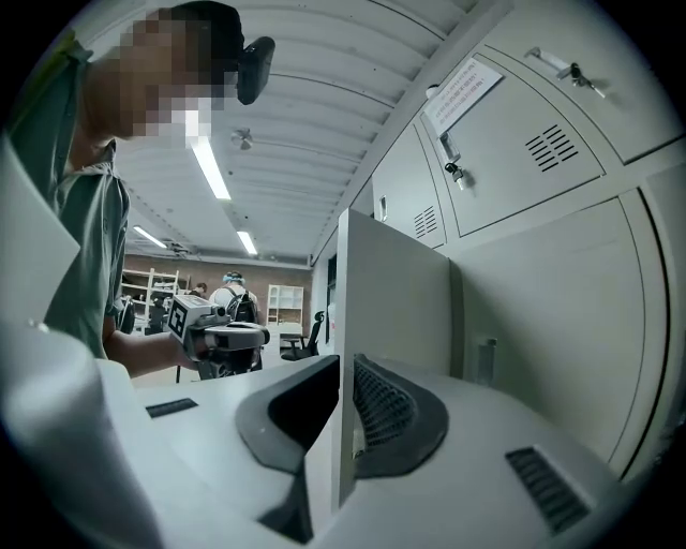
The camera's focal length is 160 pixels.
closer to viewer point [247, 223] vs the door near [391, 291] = The door near [391, 291]
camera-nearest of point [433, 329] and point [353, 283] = Point [353, 283]
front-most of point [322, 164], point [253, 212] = Point [322, 164]
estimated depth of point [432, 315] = 207 millimeters
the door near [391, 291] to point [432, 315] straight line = 98 millimeters
